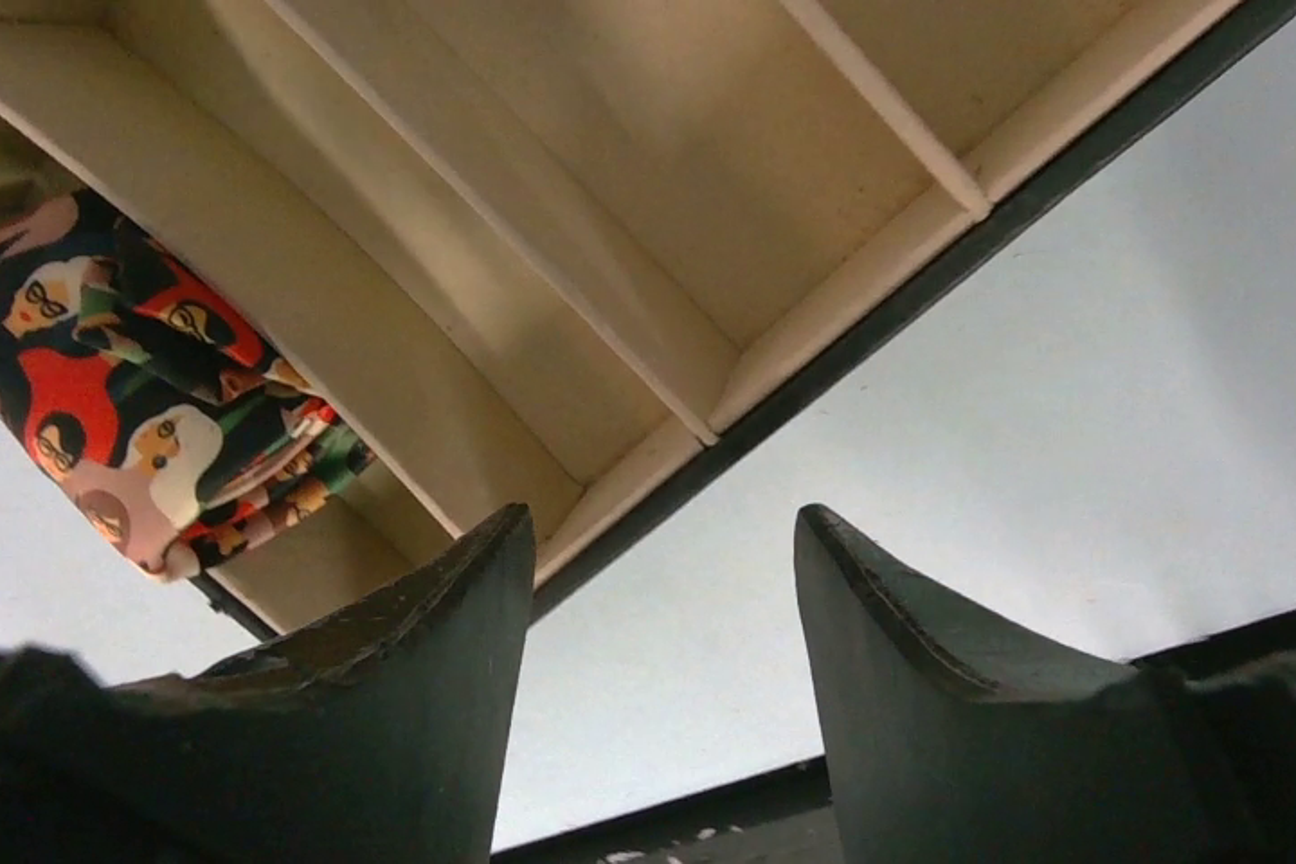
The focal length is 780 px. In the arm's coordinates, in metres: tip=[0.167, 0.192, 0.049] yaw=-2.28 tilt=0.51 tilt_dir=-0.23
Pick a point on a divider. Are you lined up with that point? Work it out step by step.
Divider: at (377, 44)
Spot straight below the gripper: (669, 514)
Gap right in the image ≈ -0.058 m
Gap up in the image ≈ 0.086 m
Image right, in the arm's axes = (cos(yaw), sin(yaw)) = (cos(-2.28), sin(-2.28)) = (-0.651, -0.759)
Image up, in the arm's axes = (-sin(yaw), cos(yaw)) = (0.759, -0.651)
Move = gap right × image right + gap up × image up = -0.058 × (-0.651, -0.759) + 0.086 × (0.759, -0.651) = (0.103, -0.012) m
New position = tip + move = (0.167, 0.192) + (0.103, -0.012) = (0.270, 0.180) m
Length of the move = √(0.103² + (-0.012)²) = 0.104 m
Lined up (within 0.02 m)? 0.104 ≥ 0.02, so no
